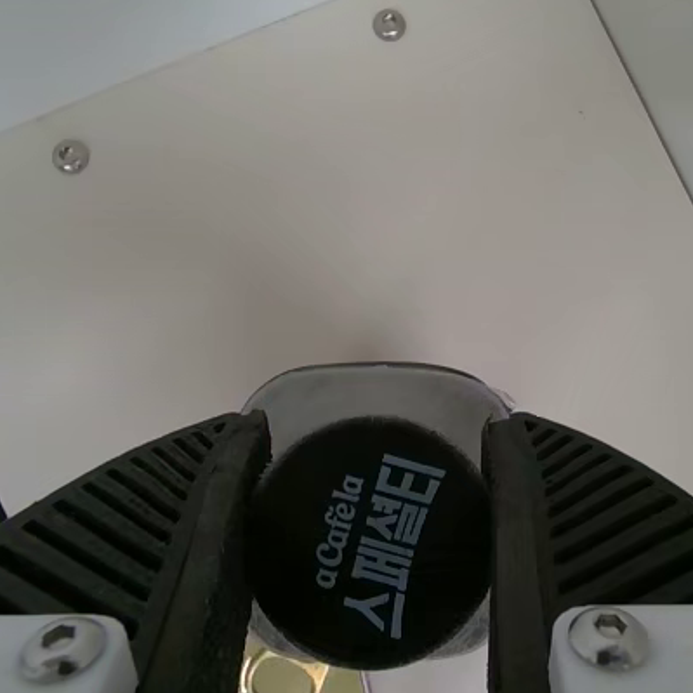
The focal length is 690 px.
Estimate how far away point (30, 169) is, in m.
0.27
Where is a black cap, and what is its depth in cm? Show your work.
Pixel: (369, 541)
Endpoints: (368, 419), (368, 667)
Span in the image = 667 - 419 = 248 px
True span ≈ 3.5 cm
Distance = focal length × true span / span in the image = 690 × 3.5 / 248 = 9.7 cm
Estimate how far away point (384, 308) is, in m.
0.27
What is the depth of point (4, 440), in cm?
25.9
